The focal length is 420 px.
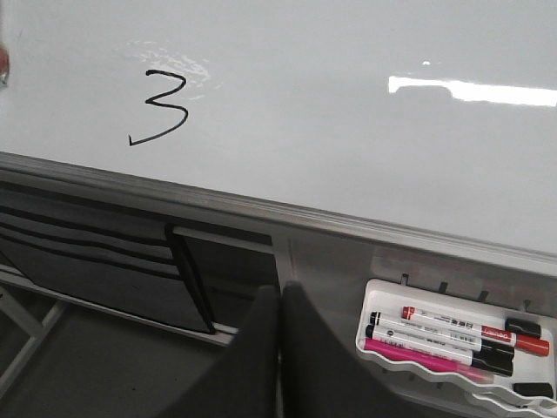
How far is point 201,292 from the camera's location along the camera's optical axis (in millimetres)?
647

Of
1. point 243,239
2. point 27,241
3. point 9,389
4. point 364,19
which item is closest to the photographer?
point 364,19

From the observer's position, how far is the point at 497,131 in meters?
0.316

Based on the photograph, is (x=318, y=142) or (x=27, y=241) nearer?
(x=318, y=142)

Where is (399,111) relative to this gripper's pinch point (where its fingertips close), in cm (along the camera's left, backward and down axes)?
(-9.1, -21.7, -10.1)

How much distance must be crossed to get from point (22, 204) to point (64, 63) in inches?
10.37

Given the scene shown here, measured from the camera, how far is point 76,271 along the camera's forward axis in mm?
698

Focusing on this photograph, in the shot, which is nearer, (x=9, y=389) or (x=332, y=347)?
(x=332, y=347)

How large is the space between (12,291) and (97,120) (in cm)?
84.0

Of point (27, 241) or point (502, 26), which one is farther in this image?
point (27, 241)

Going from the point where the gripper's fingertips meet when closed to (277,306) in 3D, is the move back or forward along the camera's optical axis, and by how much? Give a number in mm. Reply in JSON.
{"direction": "back", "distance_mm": 19}

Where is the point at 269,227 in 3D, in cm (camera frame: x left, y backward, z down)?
(1.2, -40.9, 2.7)

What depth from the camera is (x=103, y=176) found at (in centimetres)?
44.0

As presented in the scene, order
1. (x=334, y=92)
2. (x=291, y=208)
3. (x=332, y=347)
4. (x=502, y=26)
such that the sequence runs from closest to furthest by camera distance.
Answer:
(x=332, y=347) < (x=502, y=26) < (x=334, y=92) < (x=291, y=208)

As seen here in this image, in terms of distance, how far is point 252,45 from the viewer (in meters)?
0.359

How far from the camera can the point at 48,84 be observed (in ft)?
1.426

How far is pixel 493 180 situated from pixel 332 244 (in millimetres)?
143

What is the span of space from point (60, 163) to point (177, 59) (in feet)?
0.584

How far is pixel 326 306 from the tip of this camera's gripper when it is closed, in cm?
46.1

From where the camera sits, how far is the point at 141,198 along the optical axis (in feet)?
1.436

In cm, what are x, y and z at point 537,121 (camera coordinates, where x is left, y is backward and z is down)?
(-18.2, -30.6, -5.6)

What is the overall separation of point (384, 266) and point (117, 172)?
0.967 feet

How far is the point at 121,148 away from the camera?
42.6cm

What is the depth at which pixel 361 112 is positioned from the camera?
1.128ft

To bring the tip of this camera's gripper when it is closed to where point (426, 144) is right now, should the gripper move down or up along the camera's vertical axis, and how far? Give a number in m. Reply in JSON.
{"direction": "up", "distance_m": 0.075}

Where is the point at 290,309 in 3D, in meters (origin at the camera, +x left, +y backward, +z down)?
(-0.002, -0.096, 0.025)

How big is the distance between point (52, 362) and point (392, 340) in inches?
43.36
